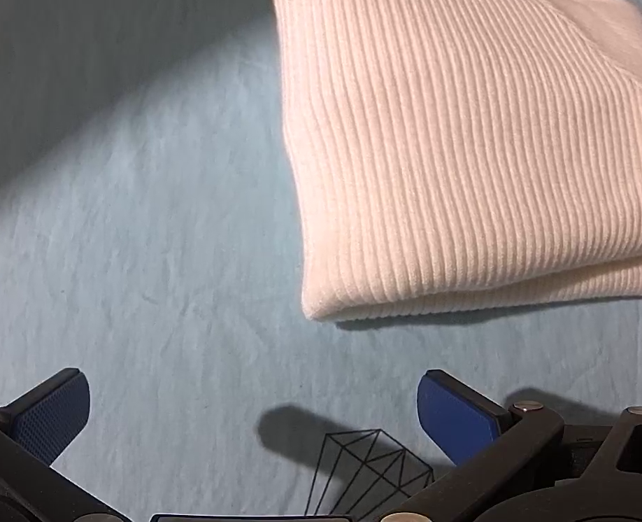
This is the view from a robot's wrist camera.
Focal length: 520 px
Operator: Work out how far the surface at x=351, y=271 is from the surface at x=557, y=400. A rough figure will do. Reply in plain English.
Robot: ~11 centimeters
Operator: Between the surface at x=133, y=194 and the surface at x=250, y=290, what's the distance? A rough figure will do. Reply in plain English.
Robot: approx 8 centimeters
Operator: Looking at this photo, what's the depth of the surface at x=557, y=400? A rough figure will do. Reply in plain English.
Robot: Looks like 22 centimeters.
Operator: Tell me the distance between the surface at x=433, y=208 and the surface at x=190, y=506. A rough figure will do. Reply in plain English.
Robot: I get 16 centimeters.
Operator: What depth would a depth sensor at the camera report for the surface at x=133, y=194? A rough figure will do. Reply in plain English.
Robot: I'd say 26 centimeters.
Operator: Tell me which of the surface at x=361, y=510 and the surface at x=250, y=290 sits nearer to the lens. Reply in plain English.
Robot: That would be the surface at x=361, y=510.
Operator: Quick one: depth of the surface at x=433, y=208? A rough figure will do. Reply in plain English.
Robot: The depth is 20 centimeters.
